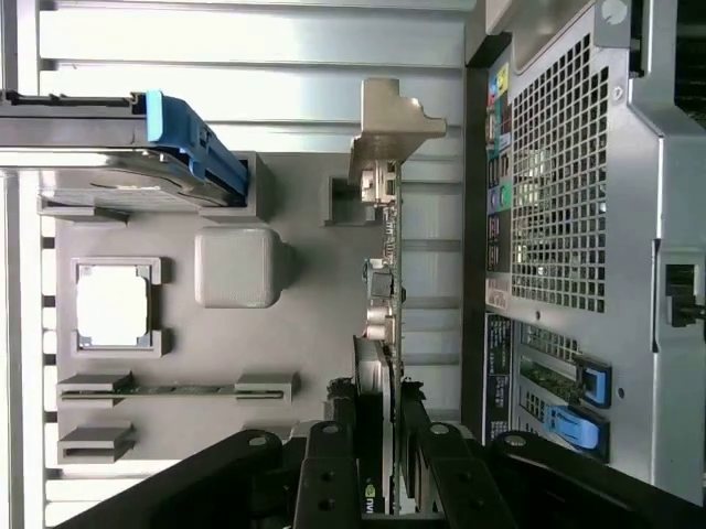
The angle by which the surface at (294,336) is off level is 2 deg.
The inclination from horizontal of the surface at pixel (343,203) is 23 deg.
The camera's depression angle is 89 deg.
